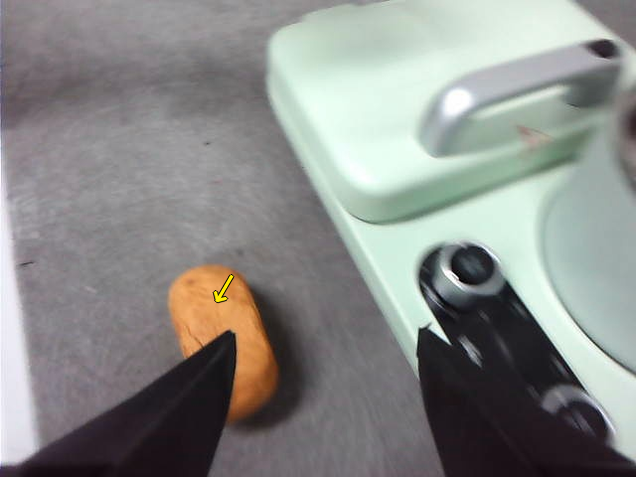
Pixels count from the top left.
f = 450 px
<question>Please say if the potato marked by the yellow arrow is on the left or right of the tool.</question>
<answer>left</answer>
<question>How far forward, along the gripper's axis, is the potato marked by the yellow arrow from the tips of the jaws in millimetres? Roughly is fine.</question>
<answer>121</answer>
